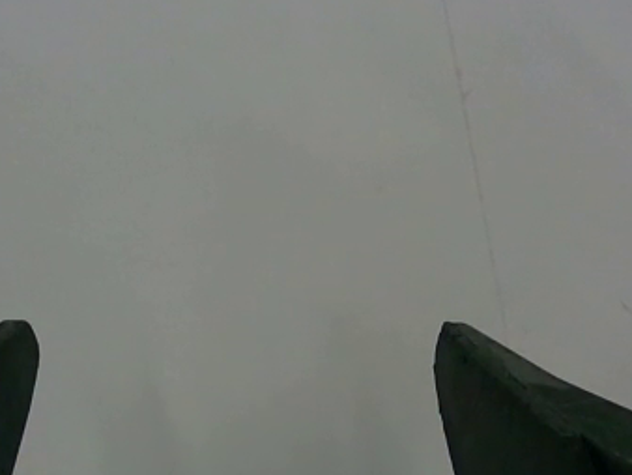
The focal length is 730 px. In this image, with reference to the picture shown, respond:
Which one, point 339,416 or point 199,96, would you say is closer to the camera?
point 199,96

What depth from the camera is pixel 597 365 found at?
0.36m

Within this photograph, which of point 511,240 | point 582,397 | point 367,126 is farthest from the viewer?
point 511,240

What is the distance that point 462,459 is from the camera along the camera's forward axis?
13.0 centimetres

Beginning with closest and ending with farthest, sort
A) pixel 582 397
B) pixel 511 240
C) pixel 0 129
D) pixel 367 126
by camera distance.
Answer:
1. pixel 582 397
2. pixel 0 129
3. pixel 367 126
4. pixel 511 240

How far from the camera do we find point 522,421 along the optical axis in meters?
0.10

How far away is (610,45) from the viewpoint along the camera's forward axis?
0.29m

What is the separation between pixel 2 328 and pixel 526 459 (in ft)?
0.31

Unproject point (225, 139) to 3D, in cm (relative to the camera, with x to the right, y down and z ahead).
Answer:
(-3.5, -3.7, 27.5)

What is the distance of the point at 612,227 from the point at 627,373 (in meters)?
0.09

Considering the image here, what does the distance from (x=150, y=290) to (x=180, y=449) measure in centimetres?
7.7

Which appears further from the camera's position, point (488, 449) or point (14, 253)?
point (14, 253)

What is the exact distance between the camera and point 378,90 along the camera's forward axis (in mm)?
278

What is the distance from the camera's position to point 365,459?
0.34m

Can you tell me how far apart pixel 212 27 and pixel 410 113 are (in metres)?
0.08

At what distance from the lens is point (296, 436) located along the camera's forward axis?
33.2 centimetres

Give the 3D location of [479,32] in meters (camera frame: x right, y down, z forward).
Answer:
(0.060, -0.076, 0.277)

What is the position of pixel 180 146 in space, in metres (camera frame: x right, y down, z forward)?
(-0.051, -0.034, 0.273)

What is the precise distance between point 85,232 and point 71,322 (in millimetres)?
38

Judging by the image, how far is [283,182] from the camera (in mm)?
287

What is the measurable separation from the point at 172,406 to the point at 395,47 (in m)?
0.17

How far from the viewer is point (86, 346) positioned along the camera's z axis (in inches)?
11.37
